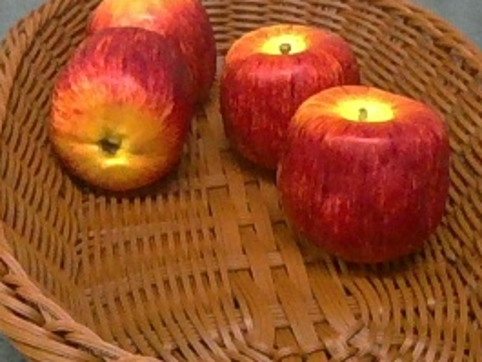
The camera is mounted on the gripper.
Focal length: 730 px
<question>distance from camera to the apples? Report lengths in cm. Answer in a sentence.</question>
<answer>Looking through the camera, the apples are about 27.4 centimeters away.</answer>
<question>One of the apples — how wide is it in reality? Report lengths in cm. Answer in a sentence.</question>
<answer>One of the apples measures 6.6 centimeters across.</answer>
